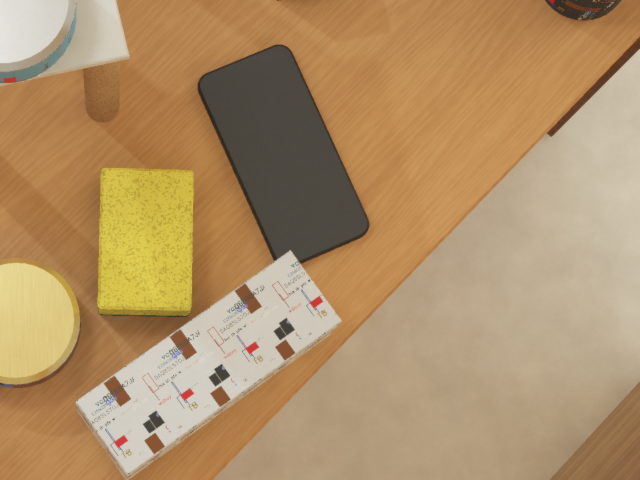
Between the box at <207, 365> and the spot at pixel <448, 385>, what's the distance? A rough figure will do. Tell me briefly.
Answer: 1.0 m
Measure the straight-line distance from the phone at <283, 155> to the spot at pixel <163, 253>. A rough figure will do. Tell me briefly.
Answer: About 0.1 m apart.
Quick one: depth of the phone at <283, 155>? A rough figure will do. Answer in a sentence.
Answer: It's about 1.4 m away.
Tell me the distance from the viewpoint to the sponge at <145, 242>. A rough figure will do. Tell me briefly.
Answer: About 1.3 m.
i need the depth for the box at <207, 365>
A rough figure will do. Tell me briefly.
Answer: Around 1.3 m.
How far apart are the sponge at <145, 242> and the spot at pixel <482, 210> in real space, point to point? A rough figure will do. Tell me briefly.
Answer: About 1.0 m apart.
